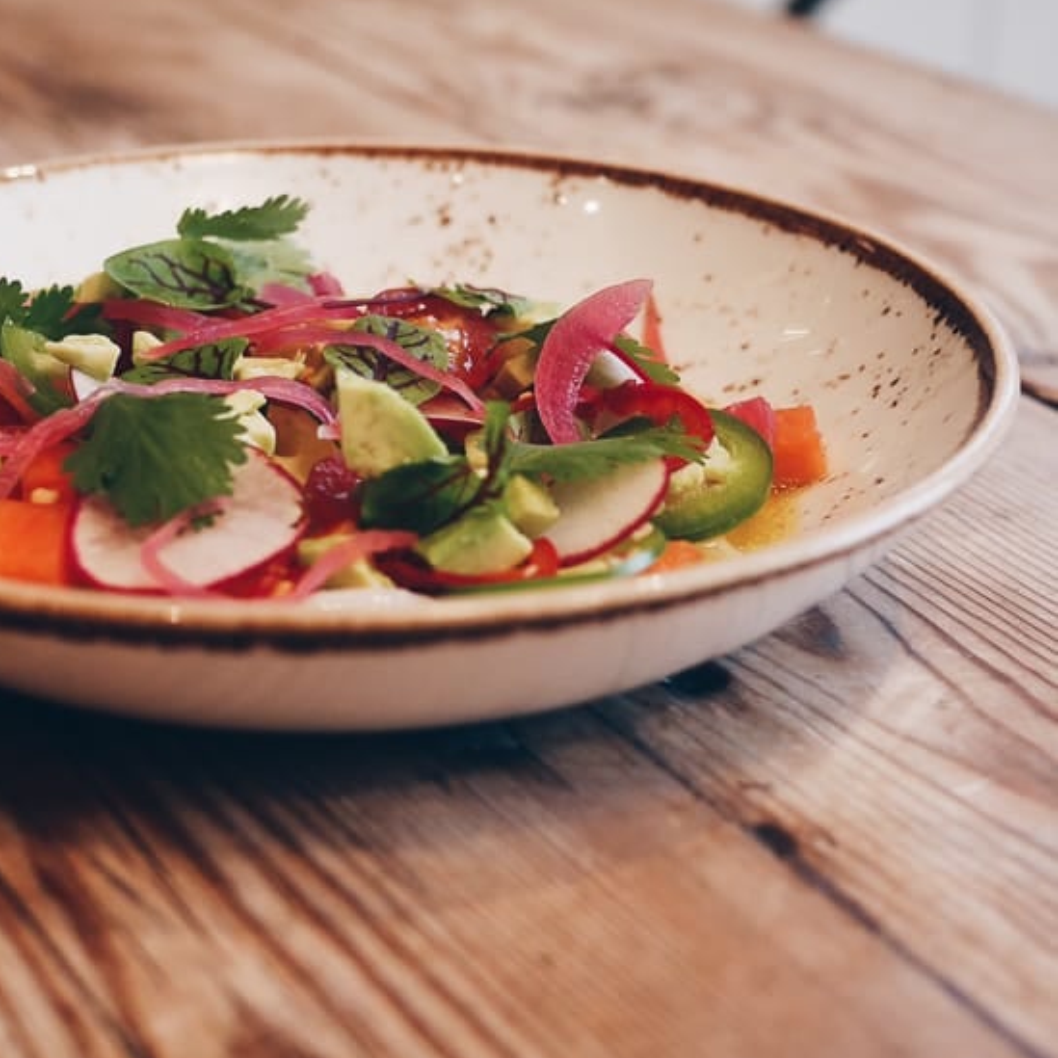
**Question:** Which one is closer up, point column 806, row 444 or the radish slice located at column 195, row 546? Answer in a sentence.
**Answer:** Looking at point column 806, row 444 and the radish slice located at column 195, row 546, what sits nearer the lens is the radish slice located at column 195, row 546.

**Question:** What distance is the avocado chunk located at column 476, row 542 from the camera at? Answer in a sentence.
**Answer:** In this image, the depth of the avocado chunk located at column 476, row 542 is roughly 19.0 inches.

**Question:** Estimate the camera's range to the jalapeño slice located at column 721, row 486. Answer in a sentence.
**Answer:** The z-distance from the camera to the jalapeño slice located at column 721, row 486 is 20.9 inches.

**Question:** How far apart, point to point, are the avocado chunk located at column 476, row 542 and the jalapeño slice located at column 721, row 486? Answer in a sentence.
**Answer:** Between the avocado chunk located at column 476, row 542 and the jalapeño slice located at column 721, row 486, the distance is 2.7 inches.

**Question:** camera to point column 997, row 862 distance pls
Answer in a sentence.
**Answer:** Seen from the camera, point column 997, row 862 lies at a depth of 18.2 inches.

**Question:** Is point column 357, row 875 less than 8 inches out from the lens? Yes or no?
**Answer:** No

**Question:** Can you tell how far point column 559, row 796 is from the camera? Answer in a sentence.
**Answer:** In this image, the depth of point column 559, row 796 is roughly 18.7 inches.

